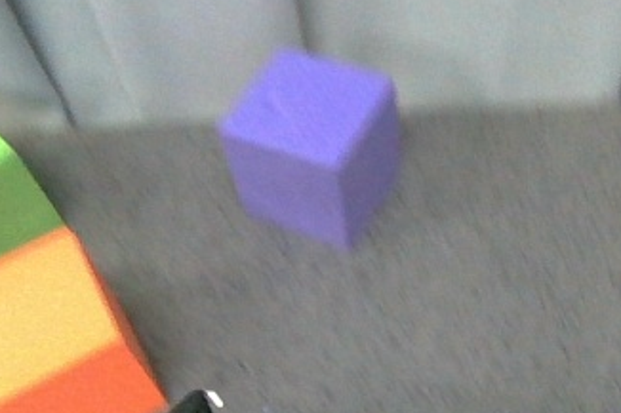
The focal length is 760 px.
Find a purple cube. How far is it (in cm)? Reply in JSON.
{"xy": [311, 130], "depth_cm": 33.8}
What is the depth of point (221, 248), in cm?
37.9
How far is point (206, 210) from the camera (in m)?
0.39
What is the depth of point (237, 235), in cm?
38.4
